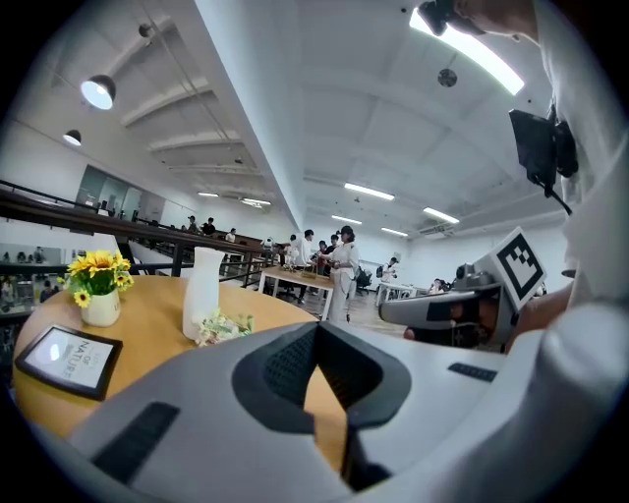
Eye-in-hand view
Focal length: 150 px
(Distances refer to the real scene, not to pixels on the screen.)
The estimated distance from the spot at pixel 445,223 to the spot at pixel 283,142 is 514cm.
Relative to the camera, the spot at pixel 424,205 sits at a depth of 383cm.
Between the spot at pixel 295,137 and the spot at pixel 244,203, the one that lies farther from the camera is the spot at pixel 244,203.
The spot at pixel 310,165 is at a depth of 343cm.
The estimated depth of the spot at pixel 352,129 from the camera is 218cm.
